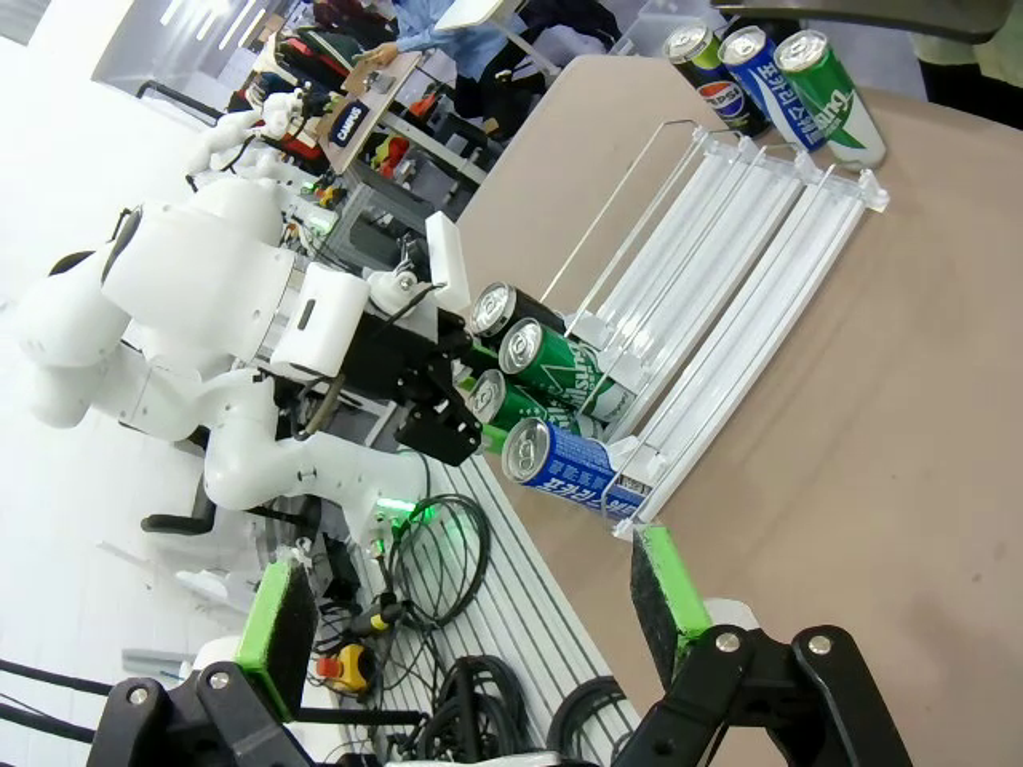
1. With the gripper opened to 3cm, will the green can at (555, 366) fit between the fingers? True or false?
False.
